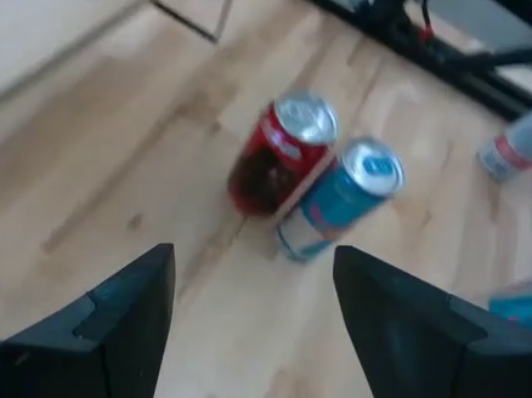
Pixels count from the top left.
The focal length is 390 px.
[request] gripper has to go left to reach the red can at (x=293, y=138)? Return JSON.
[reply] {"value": false}
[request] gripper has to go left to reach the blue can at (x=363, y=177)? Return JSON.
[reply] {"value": false}
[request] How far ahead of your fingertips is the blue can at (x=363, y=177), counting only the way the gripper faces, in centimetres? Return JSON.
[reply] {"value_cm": 16.8}
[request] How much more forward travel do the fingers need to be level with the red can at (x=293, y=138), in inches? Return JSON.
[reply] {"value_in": 7.7}
